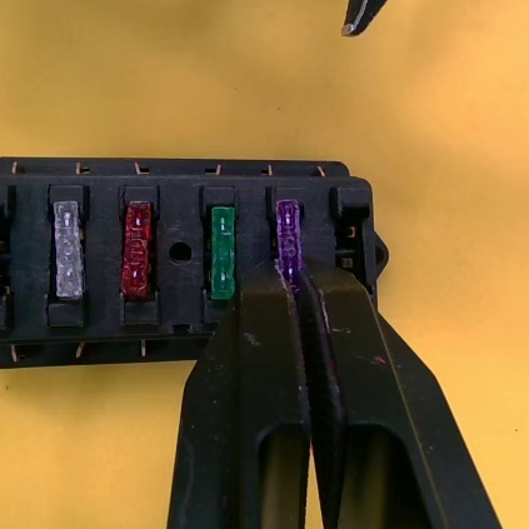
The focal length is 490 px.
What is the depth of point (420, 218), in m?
0.13
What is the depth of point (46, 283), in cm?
10.5
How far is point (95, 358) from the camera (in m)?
0.12
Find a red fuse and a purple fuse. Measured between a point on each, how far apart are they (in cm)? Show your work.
Red fuse: pixel (136, 267), depth ≈ 10.5 cm
Purple fuse: pixel (289, 234), depth ≈ 10.9 cm
Offset across the image ≈ 3.4 cm
Depth offset = 10.9 - 10.5 = 0.4 cm
Total distance = √(offset across the image² + depth offset²) = √(3.4² + 0.4²) = 3.4 cm
